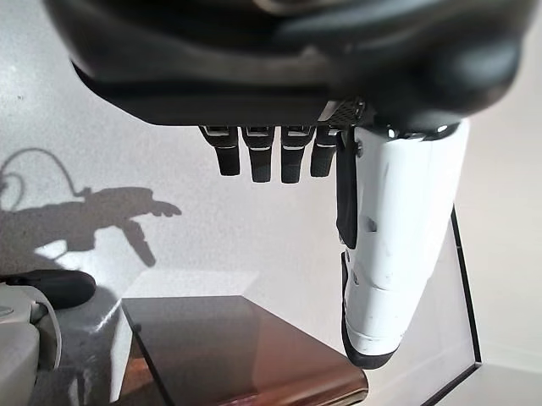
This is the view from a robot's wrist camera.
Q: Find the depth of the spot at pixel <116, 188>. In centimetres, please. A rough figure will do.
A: In this image, the depth of the spot at pixel <116, 188> is roughly 58 centimetres.
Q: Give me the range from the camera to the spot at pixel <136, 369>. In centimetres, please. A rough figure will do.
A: From where the picture was taken, the spot at pixel <136, 369> is about 53 centimetres away.
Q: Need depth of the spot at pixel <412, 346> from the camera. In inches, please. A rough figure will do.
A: In this image, the depth of the spot at pixel <412, 346> is roughly 45 inches.
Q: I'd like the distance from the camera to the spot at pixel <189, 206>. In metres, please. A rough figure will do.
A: Looking through the camera, the spot at pixel <189, 206> is about 0.66 metres away.
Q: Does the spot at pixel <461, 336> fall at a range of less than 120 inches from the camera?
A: yes
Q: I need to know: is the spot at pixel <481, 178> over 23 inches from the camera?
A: yes
